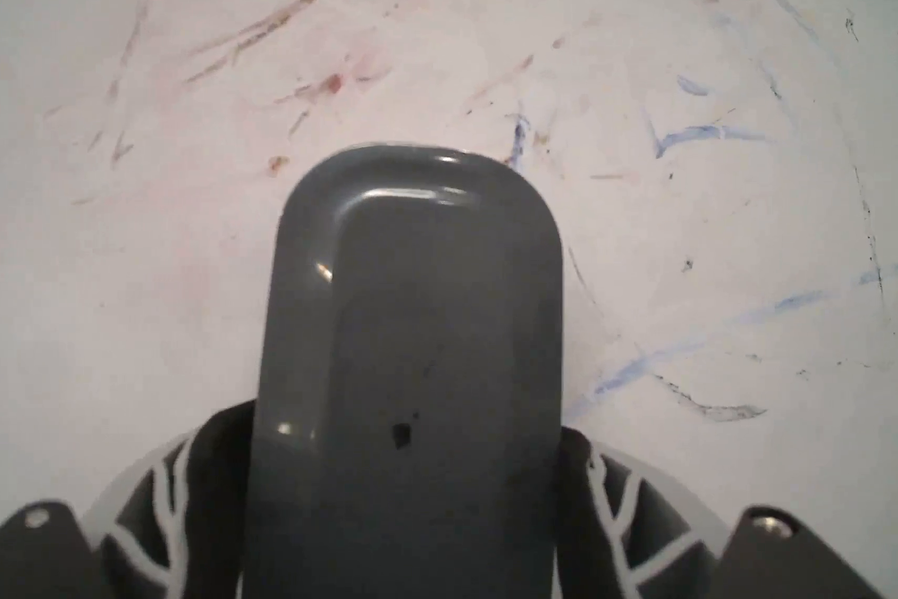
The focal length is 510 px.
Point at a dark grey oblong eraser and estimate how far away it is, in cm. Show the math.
Position in the image: (409, 391)
Edge pixels: (252, 454), (552, 471)
Span in pixels = √((552 - 252)² + (471 - 454)²) = 300 px
Actual span ≈ 5.7 cm
Distance from the camera = focal length · actual span / span in pixels = 510 · 5.7 / 300 = 9.7 cm
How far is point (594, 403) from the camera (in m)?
0.12
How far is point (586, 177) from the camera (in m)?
0.13
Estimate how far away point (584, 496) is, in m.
0.09
